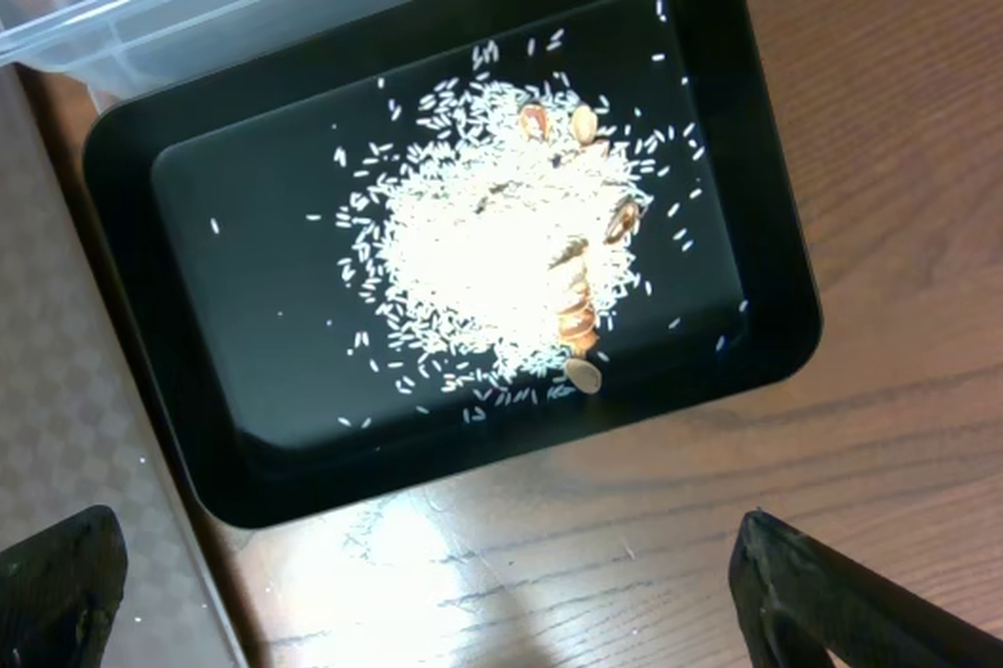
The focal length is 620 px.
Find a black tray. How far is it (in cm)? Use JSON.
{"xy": [208, 152], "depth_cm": 28.8}
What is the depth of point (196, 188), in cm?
29.0
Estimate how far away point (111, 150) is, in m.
0.263
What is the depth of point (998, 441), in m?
0.290
